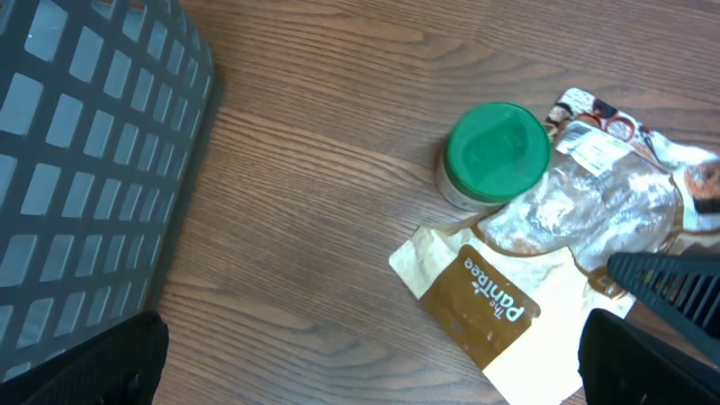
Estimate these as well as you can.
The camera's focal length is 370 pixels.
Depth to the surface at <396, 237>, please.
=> about 32.1 cm
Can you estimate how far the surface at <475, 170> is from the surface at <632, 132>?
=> about 17.8 cm
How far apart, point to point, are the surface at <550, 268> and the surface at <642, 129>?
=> about 14.6 cm
